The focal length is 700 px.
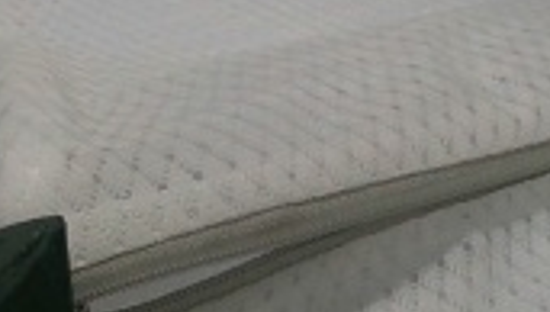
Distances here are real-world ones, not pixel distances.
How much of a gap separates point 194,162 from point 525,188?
3.27 inches

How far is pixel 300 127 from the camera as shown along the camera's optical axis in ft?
0.475

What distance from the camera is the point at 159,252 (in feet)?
0.416

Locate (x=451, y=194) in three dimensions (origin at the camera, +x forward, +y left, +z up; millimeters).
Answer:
(157, -40, -9)

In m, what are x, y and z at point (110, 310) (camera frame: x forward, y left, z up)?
(0.135, 0.032, -0.030)

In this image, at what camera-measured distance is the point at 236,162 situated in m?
0.137

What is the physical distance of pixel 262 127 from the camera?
144 mm

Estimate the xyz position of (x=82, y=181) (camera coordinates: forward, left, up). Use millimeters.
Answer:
(124, 34, -5)

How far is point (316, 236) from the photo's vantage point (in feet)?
0.479

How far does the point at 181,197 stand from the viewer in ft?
0.429

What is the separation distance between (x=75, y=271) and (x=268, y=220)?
41 mm

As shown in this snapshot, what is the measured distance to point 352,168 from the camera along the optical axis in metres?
0.142

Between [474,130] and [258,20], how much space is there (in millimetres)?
104

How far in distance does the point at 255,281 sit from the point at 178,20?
11.7cm

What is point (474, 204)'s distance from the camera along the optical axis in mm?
164

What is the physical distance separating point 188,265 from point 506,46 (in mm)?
96

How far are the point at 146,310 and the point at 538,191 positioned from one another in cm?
9.7

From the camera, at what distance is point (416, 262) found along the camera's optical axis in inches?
5.96
